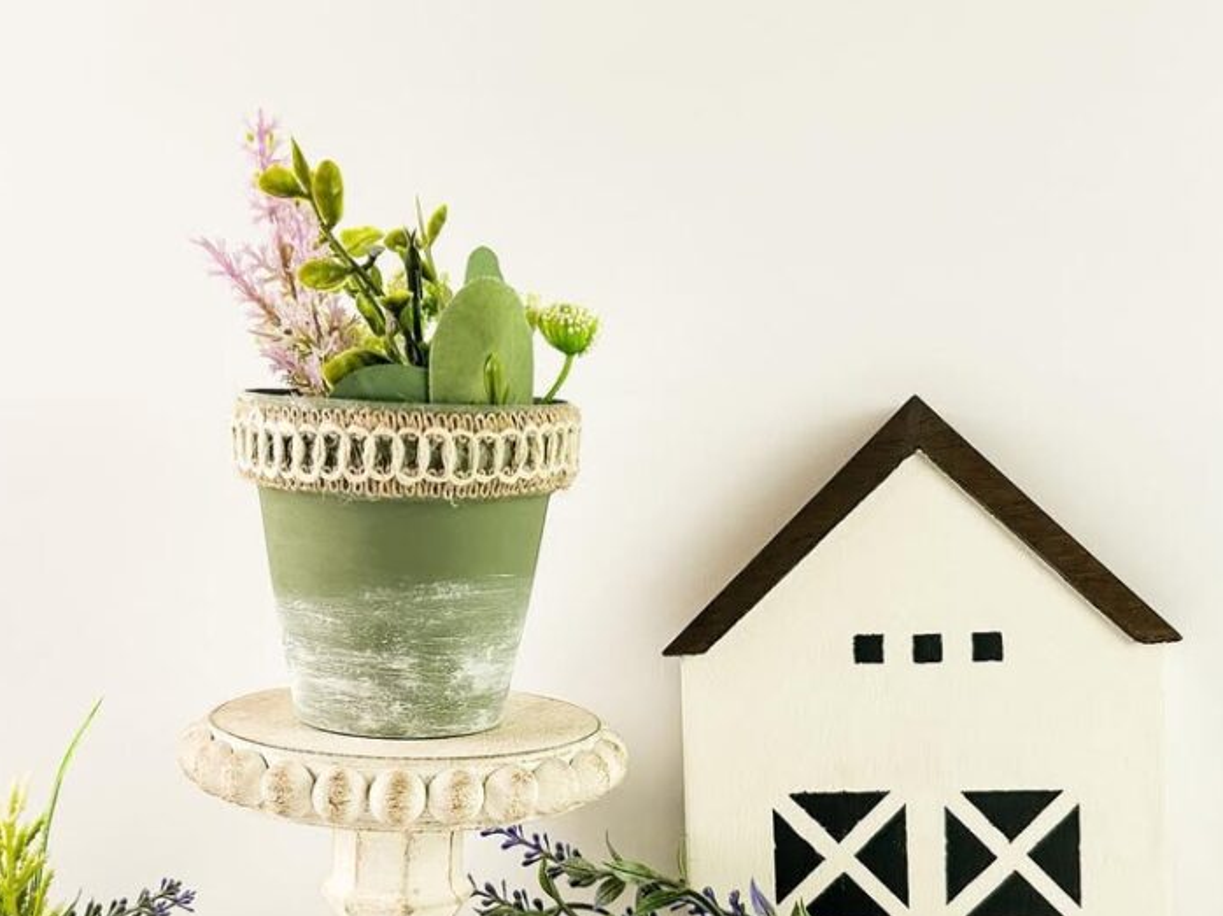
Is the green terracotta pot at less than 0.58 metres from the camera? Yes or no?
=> no
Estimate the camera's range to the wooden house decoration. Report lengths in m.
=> ~0.896 metres
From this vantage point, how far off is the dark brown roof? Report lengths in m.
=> ~0.885 metres
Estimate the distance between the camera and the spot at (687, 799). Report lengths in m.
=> ~0.904 metres
